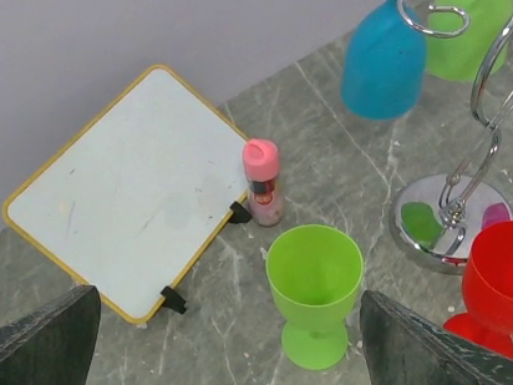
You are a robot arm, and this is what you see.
What is the depth gap between the gripper fingertips and the small pink-capped bottle @ (263, 181), along the approach direction only (cm)? Digits only.
=> 34.2
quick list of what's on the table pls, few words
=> whiteboard, small bottle, plastic goblets, chrome stand
Please say whether the small pink-capped bottle @ (263, 181) lies to the right of the robot's hand.
=> Yep.
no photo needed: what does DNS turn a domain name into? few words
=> an IP address
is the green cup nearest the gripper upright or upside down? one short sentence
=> It's standing upright.
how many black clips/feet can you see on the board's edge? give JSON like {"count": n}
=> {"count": 2}
